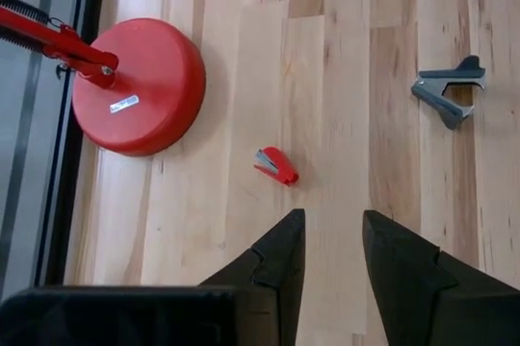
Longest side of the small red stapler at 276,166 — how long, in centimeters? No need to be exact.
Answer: 5 centimeters, roughly.
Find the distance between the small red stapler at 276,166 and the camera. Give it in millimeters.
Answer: That's 283 millimeters.
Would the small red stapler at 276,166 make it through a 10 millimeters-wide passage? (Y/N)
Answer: N
